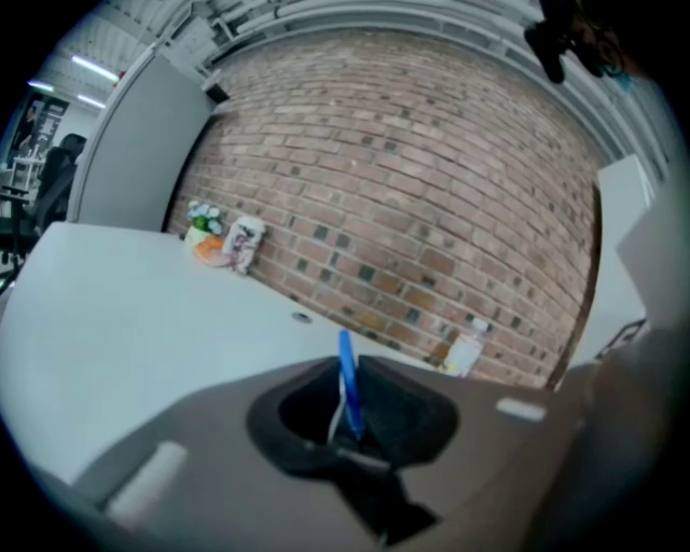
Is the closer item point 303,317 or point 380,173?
point 303,317

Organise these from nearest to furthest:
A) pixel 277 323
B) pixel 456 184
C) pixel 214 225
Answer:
1. pixel 277 323
2. pixel 456 184
3. pixel 214 225

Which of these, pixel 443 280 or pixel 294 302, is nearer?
pixel 443 280

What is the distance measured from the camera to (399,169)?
0.433m

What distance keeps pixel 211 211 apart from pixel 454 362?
915mm

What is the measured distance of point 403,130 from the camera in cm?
42.1

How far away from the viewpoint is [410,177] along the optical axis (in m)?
0.429

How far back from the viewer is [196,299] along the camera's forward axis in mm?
265

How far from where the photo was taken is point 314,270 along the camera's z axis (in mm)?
496

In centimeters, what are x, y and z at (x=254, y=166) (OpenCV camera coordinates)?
(-36.7, -44.4, 53.5)

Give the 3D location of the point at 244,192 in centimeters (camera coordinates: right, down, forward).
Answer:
(-40.5, -33.5, 54.7)

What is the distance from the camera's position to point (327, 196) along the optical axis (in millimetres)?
480

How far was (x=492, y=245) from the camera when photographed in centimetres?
39.0

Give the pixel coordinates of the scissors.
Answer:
[346, 387]

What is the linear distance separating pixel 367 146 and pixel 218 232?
0.614m

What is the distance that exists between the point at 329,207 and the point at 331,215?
0.086 feet

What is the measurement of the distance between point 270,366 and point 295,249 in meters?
0.369

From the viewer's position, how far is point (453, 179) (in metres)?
0.402
